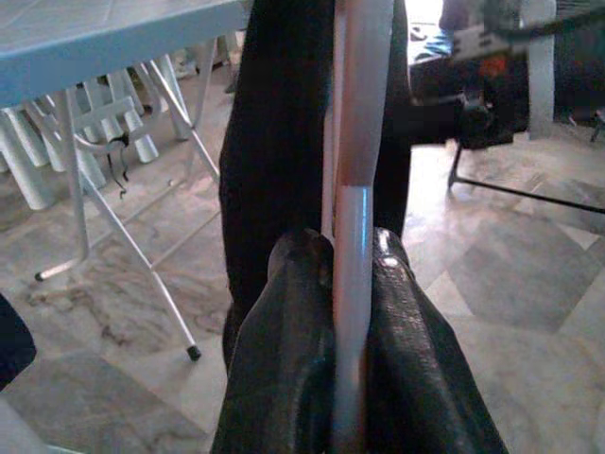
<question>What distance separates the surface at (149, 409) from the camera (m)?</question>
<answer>0.846</answer>
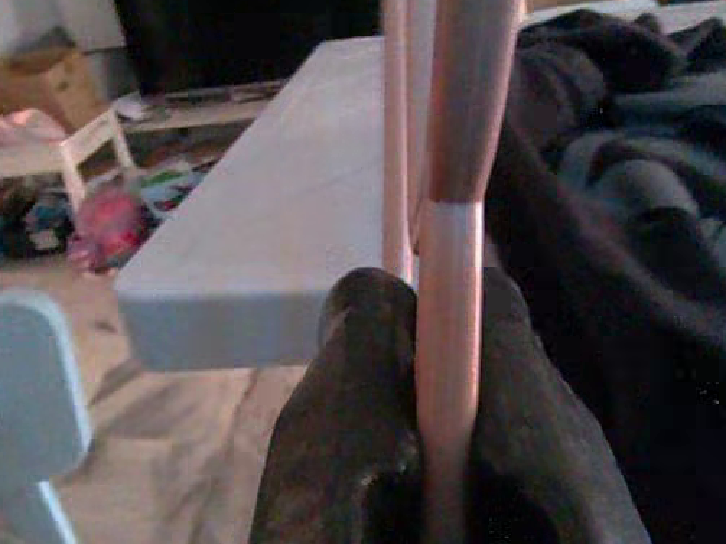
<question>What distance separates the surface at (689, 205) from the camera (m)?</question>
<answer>0.212</answer>
